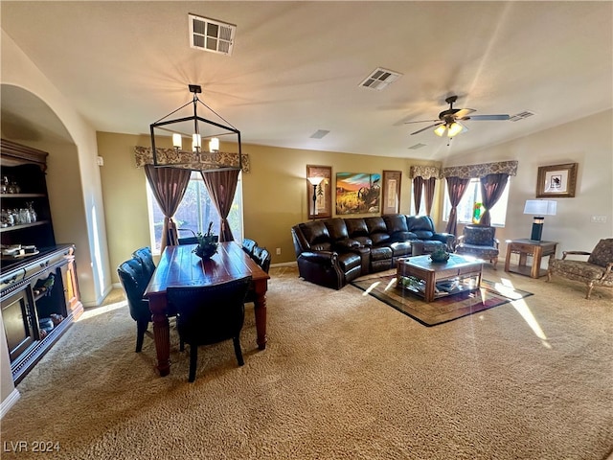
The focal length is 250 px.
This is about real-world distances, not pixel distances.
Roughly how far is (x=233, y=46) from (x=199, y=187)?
2.92m

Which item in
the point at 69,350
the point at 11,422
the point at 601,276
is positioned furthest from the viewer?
the point at 601,276

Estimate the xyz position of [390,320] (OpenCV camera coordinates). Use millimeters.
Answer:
(1006, 1087, 3053)

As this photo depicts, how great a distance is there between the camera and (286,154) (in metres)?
5.23

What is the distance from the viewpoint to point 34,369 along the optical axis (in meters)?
2.25

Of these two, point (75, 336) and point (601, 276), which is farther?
point (601, 276)

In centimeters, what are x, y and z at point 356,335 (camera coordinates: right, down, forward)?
(54, 114, 274)

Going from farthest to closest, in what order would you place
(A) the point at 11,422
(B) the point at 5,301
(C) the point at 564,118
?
(C) the point at 564,118
(B) the point at 5,301
(A) the point at 11,422

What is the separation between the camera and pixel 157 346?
83.4 inches

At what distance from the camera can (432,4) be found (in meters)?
1.97

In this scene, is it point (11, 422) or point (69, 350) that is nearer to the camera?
point (11, 422)

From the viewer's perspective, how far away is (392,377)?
2129 mm

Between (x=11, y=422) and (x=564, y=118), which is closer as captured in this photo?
(x=11, y=422)

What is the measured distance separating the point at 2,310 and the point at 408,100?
4792mm

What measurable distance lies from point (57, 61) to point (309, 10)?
2332mm

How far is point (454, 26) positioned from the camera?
7.24ft

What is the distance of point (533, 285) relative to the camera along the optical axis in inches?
166

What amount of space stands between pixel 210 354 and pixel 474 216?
22.0 feet

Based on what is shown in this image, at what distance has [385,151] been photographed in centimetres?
604

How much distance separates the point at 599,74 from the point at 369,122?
9.32ft

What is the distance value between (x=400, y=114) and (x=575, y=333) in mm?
3503

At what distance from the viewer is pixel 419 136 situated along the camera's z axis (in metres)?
5.21

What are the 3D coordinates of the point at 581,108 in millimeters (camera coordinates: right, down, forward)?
(4591, -2020, 4238)
